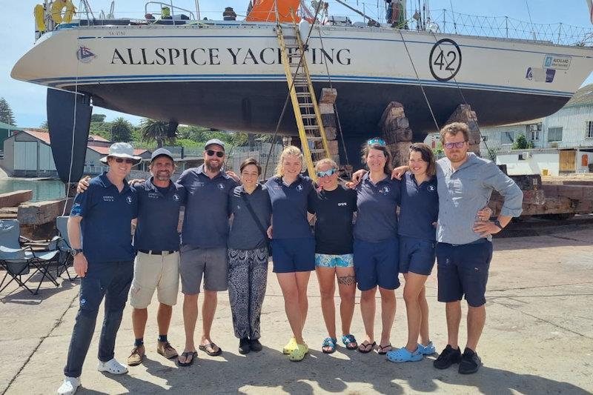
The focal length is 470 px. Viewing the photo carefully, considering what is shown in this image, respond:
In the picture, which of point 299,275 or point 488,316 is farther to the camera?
point 488,316

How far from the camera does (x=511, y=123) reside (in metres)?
12.3

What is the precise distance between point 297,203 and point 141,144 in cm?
5943

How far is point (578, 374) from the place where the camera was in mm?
2992

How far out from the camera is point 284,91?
9227mm

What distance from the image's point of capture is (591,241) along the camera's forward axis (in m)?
8.12

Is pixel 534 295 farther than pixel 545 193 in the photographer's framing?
No

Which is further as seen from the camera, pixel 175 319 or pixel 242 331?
pixel 175 319

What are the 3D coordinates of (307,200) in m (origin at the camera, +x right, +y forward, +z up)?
(0.09, 3.58, -0.02)

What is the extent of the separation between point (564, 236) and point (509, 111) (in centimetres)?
388

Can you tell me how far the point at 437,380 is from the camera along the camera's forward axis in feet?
9.78

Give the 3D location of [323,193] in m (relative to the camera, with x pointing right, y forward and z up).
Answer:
(0.20, 3.53, 0.03)

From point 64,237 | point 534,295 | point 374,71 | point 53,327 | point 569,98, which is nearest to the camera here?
point 53,327

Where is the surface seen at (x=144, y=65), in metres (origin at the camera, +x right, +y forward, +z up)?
(-2.77, 8.62, 2.41)

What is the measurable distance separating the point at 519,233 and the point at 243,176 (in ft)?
24.6

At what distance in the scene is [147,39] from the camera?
8.47 meters

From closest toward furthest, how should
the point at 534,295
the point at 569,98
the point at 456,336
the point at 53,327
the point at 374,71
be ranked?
the point at 456,336 → the point at 53,327 → the point at 534,295 → the point at 374,71 → the point at 569,98

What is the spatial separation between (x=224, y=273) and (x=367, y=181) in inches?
50.1

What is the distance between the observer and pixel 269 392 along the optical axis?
287 centimetres

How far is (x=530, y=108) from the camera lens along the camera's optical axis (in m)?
11.6

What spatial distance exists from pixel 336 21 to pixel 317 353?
7.65 meters

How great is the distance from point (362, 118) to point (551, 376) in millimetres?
7786

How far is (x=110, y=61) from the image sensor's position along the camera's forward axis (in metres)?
8.57
